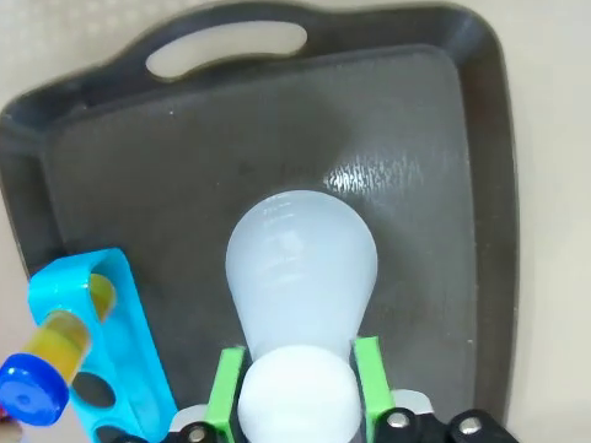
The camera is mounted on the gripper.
[request] Quick one: point (322, 22) or the flask at (301, 274), which is farther out from the camera?
[reply] Point (322, 22)
[request] Ranking the blue rack at (117, 354) and the blue cap at (46, 368) by distance from the camera, which comes out farther?
[reply] The blue rack
[request] In this picture, how far from the camera is point (345, 123), in cm?
[reply] 24.2 centimetres
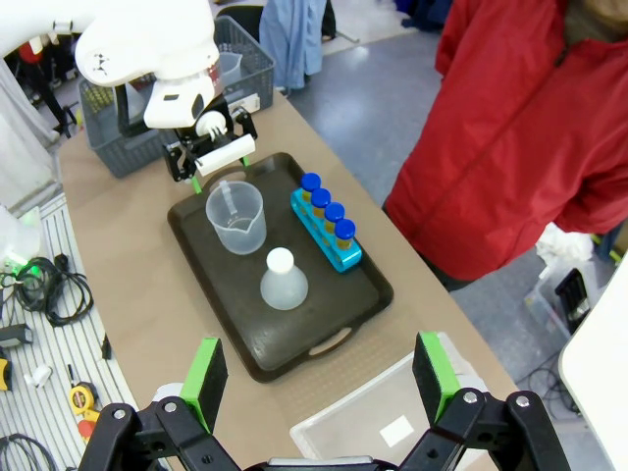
[request] Ranking point (255, 457) and point (150, 91) by distance from the camera, which comes out farther?
[reply] Point (150, 91)
[request] In this picture, how far from the camera is the jug at (236, 216), in cm?
[reply] 66.5 centimetres
